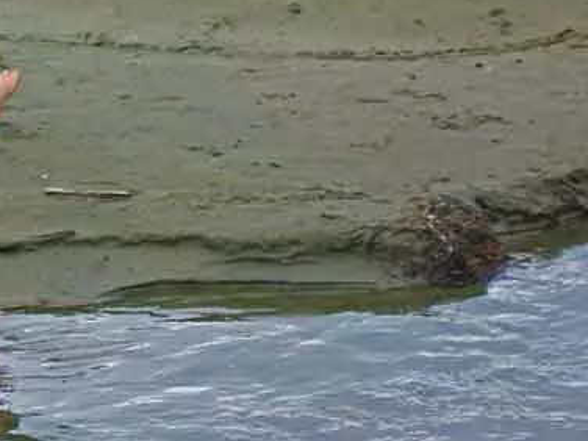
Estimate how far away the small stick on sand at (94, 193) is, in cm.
1147.7
